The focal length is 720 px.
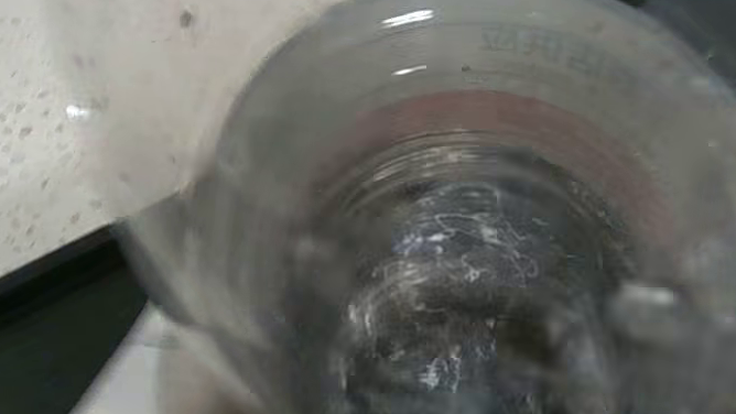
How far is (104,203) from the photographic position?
21.1 centimetres

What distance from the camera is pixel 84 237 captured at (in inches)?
8.07

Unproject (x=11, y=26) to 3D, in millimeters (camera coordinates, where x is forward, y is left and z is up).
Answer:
(236, 114, 58)

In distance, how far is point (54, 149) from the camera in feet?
0.73

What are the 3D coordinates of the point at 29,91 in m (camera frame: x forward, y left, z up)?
(0.228, 0.105, 0.036)

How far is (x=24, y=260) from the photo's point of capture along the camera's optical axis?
21.1cm

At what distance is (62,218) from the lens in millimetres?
215

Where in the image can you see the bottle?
(479, 293)

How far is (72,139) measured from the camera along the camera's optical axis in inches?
8.74

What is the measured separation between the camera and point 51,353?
0.652ft

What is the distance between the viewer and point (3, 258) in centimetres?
21.2
